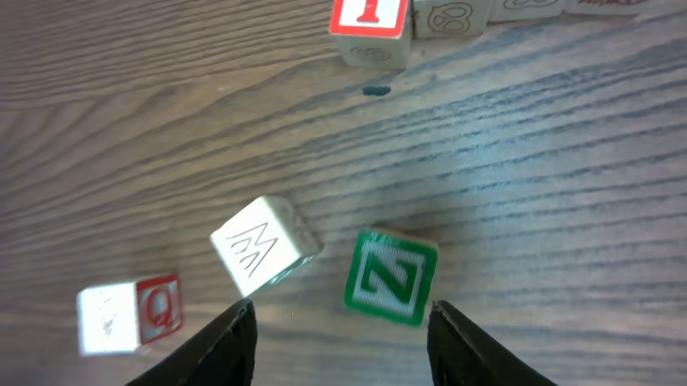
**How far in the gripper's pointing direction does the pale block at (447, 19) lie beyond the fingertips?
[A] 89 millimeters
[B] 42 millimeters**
[A]

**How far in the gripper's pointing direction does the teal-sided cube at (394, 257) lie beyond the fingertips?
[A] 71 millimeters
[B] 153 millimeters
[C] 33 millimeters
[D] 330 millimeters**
[C]

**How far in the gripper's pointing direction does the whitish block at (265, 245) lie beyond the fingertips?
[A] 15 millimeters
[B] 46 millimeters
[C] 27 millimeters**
[B]

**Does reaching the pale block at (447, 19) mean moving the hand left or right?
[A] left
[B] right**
[B]

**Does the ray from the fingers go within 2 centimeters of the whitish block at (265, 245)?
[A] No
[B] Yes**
[A]

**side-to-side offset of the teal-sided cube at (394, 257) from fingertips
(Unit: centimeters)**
right: 2.0 centimeters

